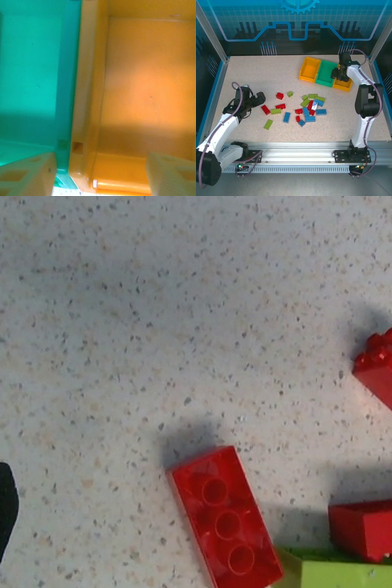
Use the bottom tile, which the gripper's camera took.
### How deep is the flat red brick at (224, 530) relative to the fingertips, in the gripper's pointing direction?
2.7 inches

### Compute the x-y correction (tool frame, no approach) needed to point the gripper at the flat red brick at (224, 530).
0.0 inches right, 3.9 inches down

